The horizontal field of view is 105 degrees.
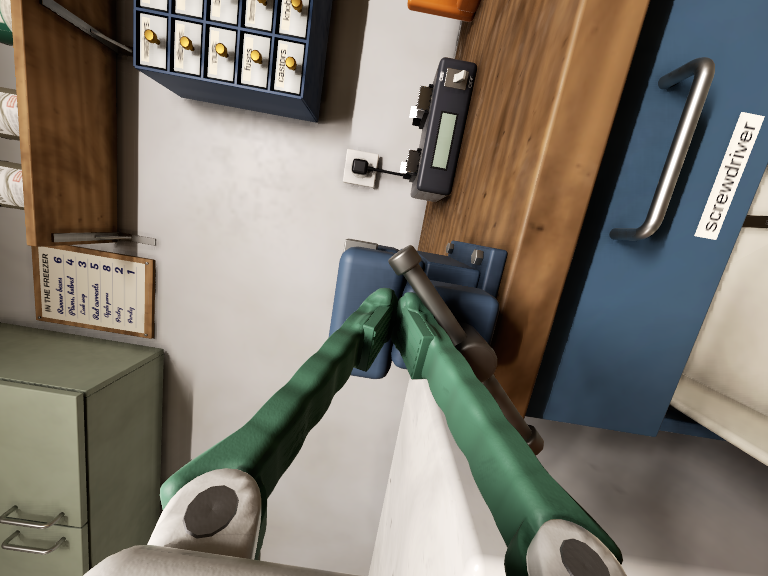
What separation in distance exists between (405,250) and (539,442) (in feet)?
0.439

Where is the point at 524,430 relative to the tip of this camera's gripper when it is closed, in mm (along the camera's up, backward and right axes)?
(-66, 7, 74)

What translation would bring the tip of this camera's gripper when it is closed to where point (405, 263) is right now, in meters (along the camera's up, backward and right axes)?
(0.027, 0.029, 0.004)

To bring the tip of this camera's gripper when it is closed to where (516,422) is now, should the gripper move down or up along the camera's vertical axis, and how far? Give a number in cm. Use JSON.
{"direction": "down", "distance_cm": 6.1}

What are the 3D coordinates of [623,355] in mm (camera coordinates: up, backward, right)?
(-64, -282, 228)

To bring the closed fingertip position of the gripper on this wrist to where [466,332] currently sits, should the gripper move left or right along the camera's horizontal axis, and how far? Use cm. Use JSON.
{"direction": "right", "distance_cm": 4.0}

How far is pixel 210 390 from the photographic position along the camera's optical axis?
929 millimetres

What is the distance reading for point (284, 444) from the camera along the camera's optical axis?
0.083 meters

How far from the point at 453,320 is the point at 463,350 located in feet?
0.053

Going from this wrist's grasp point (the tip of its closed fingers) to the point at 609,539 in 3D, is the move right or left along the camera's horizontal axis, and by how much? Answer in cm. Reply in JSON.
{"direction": "right", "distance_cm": 4.6}

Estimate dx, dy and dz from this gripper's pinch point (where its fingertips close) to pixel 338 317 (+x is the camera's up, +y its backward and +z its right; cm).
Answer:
(-0.4, -2.0, -3.6)

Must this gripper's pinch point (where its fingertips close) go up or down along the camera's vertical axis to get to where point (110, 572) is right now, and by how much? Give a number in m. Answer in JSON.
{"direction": "down", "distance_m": 0.024}

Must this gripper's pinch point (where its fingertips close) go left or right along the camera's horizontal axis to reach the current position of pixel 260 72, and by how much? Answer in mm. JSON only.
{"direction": "left", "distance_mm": 263}

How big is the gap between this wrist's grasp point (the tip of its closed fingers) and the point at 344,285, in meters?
0.039

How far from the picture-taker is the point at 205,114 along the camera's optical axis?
0.771m

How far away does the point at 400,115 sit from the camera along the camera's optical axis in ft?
2.521

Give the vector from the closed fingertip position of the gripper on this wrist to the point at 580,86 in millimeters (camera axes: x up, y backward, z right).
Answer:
(150, -23, 125)

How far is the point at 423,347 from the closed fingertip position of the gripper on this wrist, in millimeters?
43

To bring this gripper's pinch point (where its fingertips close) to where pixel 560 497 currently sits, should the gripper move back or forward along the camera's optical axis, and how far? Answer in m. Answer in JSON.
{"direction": "back", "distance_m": 0.100}
